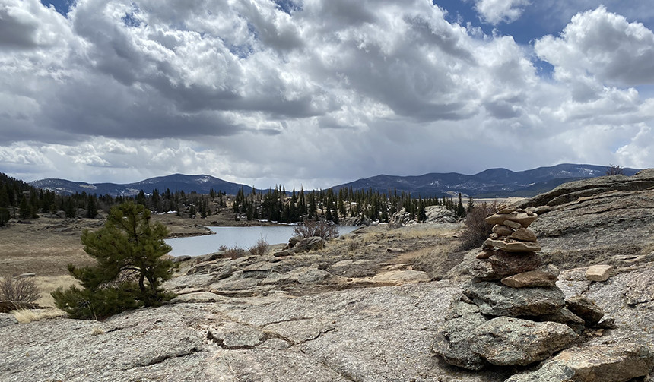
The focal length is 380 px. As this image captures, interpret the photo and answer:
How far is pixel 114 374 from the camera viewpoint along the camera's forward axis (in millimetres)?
7172

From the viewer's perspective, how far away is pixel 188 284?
788 inches

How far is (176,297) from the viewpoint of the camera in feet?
49.0

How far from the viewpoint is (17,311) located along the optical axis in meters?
13.7

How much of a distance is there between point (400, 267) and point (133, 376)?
1301cm

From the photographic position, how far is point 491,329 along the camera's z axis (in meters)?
6.63

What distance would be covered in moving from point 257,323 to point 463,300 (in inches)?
222

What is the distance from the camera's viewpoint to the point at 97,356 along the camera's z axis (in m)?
8.02

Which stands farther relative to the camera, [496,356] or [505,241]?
[505,241]

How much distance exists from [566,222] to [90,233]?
18.4 metres

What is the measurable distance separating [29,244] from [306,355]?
2480 inches

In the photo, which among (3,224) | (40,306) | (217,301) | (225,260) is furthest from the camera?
(3,224)

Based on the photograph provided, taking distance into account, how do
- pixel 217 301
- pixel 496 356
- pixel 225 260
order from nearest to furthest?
pixel 496 356 → pixel 217 301 → pixel 225 260

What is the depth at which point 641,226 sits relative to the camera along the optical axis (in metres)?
13.5

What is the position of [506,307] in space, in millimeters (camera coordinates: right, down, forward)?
(3390, 2202, 7211)

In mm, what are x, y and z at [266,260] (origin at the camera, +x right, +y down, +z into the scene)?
(-3665, 4195, 23094)

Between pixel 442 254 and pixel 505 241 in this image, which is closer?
pixel 505 241

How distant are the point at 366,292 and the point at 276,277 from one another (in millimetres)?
7342

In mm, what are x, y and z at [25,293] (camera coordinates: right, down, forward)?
(-14975, 5099, 18922)

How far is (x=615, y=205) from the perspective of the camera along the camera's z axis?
50.7ft

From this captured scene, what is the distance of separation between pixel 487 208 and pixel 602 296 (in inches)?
629

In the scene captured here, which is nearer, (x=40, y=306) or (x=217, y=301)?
(x=217, y=301)

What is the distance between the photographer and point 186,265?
33688 mm
